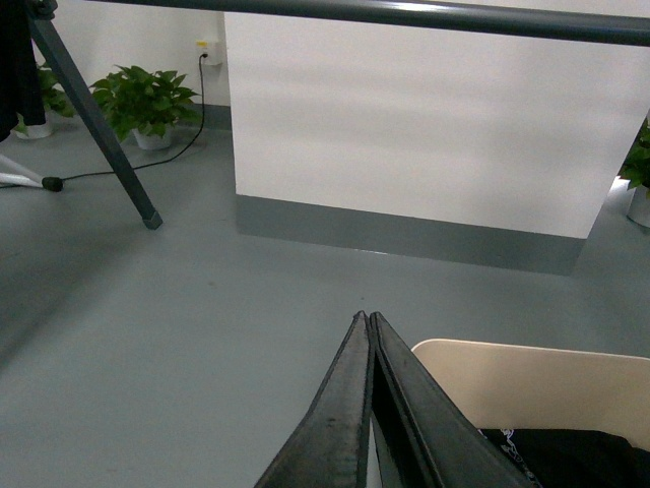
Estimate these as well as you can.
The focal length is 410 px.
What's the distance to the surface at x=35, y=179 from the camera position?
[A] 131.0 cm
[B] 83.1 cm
A
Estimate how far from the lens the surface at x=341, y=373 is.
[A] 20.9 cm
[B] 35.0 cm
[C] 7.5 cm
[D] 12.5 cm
C
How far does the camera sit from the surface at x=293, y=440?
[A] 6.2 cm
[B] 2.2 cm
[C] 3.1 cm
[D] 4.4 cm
A
